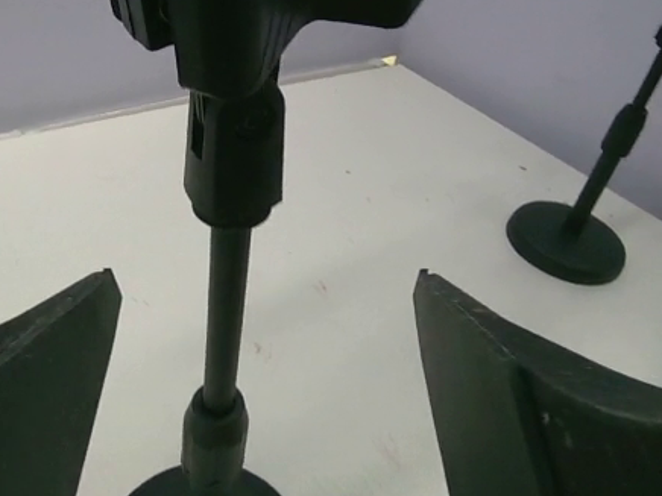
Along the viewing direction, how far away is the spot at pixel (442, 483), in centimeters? The depth is 37.4 centimeters.
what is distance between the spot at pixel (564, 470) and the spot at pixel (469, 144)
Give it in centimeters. It comes to 67.7 centimeters.
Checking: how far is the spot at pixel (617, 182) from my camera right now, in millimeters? About 725 millimeters from the camera.
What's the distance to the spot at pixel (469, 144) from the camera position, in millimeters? Roughly 719 millimeters from the viewpoint.
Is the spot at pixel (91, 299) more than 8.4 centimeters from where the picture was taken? Yes
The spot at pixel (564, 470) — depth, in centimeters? I'd say 7.3 centimeters.
